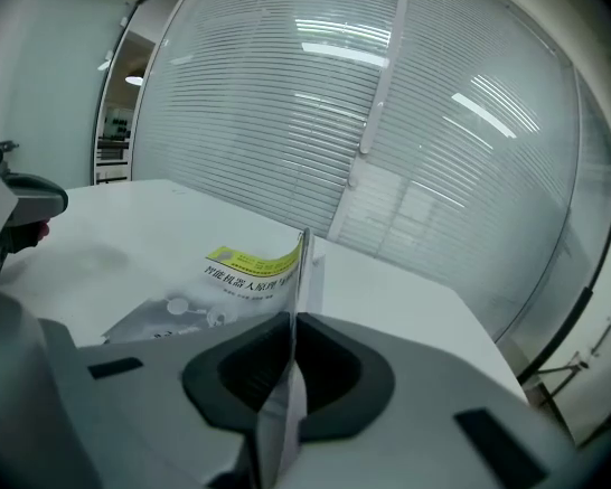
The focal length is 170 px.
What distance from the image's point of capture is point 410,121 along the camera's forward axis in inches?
14.28

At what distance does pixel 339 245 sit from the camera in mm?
514

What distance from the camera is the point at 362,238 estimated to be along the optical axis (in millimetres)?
513

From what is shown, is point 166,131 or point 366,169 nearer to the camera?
point 366,169

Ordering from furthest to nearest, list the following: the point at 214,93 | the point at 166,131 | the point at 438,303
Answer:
the point at 166,131 → the point at 214,93 → the point at 438,303

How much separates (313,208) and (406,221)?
0.935ft

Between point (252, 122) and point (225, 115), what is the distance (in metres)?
0.118

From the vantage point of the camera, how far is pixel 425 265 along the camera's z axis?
1.638 ft

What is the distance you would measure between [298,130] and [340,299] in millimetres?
467

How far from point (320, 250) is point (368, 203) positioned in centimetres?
20.0

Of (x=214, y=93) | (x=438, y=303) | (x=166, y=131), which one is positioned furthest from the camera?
(x=166, y=131)

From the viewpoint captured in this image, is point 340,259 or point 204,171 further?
point 204,171

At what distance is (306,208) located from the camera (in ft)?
1.704

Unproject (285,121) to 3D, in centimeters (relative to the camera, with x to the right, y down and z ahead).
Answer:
(-5.5, -37.3, 43.4)

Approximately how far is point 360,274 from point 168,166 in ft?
2.799

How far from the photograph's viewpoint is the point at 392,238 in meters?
0.494

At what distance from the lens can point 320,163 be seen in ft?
1.517

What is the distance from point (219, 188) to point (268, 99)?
1.156 feet

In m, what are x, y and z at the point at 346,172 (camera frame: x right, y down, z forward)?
(0.120, -0.205, 0.456)

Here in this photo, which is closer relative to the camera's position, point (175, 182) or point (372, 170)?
point (372, 170)

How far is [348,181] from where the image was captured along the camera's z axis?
0.457m

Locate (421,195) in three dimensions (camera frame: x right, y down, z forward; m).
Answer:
(0.340, -0.138, 0.431)

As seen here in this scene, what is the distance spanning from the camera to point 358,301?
0.966 ft
